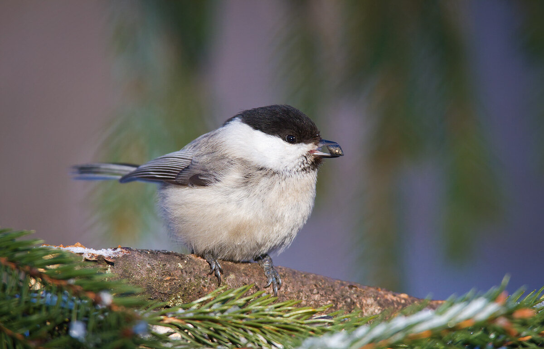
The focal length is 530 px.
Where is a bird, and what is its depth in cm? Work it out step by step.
Position in the image: (235, 185)
Opposite edges: (76, 179), (342, 155)
Apparent size = √((342 − 76)² + (179 − 155)²) = 267 px
Actual size ≈ 10.1 cm
Depth = focal length × actual size ÷ apparent size = 530 × 10.1 ÷ 267 = 20.0 cm
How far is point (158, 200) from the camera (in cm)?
22.0
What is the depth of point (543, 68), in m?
0.186
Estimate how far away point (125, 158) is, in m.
0.204
